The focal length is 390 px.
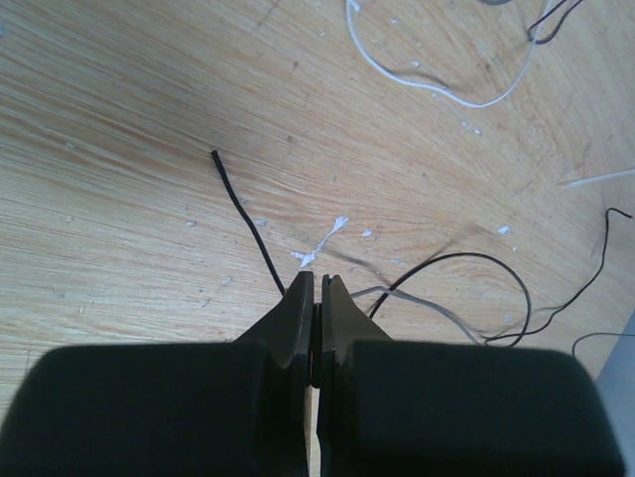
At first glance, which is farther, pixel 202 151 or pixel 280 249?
pixel 280 249

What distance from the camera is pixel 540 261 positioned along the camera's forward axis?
0.398 metres

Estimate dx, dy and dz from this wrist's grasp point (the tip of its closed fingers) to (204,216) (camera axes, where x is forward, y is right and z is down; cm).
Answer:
(3.2, -4.7, -2.9)

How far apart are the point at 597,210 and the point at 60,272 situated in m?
0.506

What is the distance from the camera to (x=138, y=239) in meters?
0.168

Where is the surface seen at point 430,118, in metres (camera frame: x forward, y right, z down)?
(0.240, 0.069, -0.075)

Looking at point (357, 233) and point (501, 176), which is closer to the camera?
point (357, 233)

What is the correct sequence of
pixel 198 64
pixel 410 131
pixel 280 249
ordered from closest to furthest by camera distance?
pixel 198 64, pixel 280 249, pixel 410 131

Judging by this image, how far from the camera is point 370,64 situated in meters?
0.202

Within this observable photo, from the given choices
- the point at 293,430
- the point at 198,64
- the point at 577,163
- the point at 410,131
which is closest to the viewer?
the point at 293,430

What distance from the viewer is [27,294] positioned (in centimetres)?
15.2

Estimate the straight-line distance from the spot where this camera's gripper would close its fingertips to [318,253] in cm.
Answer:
7.9

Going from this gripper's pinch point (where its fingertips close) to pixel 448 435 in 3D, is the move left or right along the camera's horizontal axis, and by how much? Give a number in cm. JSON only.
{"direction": "right", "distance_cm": 1.6}

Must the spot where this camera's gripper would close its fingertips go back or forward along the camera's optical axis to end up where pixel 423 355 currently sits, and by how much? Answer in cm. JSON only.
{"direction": "back", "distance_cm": 11.6}

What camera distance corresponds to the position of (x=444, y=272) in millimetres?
307

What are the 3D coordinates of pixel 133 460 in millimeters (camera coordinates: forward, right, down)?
(29, -14, 16)

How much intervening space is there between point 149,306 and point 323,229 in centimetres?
10.0

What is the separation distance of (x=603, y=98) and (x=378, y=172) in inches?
10.72

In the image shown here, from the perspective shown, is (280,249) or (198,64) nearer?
(198,64)

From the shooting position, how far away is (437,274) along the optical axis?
302mm

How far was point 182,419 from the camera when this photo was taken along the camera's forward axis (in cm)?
3.0

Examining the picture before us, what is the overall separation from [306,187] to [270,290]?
61mm

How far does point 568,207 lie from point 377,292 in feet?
0.828

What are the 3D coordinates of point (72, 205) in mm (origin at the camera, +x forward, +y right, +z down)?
(150, -95, -13)

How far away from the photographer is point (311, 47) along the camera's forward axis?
0.181m

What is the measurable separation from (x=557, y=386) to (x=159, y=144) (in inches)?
6.37

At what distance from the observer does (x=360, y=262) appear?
250mm
